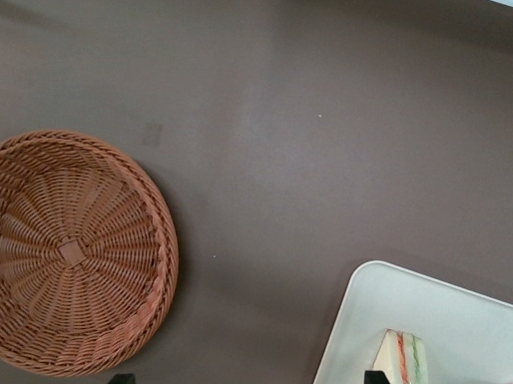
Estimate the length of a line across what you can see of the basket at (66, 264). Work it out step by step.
Physical span ≈ 29.0 cm
Edge pixels: (66, 131), (66, 375)
Span in the image = 375 − 131 = 244 px
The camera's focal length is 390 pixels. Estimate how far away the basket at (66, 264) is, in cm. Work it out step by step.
Depth = focal length × physical span ÷ span in the image = 390 × 29.0 ÷ 244 = 46.4 cm
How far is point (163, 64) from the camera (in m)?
0.492
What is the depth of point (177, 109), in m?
0.494
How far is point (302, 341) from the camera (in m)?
0.499
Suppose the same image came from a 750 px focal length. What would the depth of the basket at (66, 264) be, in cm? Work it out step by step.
Depth = focal length × physical span ÷ span in the image = 750 × 29.0 ÷ 244 = 89.1 cm
